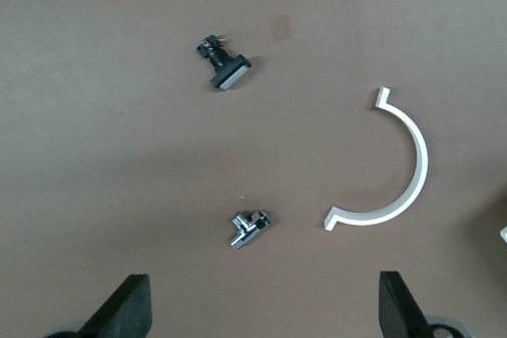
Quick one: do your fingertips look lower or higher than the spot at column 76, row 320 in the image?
higher
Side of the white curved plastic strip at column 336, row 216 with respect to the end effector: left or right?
right
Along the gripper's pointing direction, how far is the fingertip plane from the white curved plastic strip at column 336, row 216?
32.9cm
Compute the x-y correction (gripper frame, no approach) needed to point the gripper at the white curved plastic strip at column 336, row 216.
6.7cm right, 7.1cm down
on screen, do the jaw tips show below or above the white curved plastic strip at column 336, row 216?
below
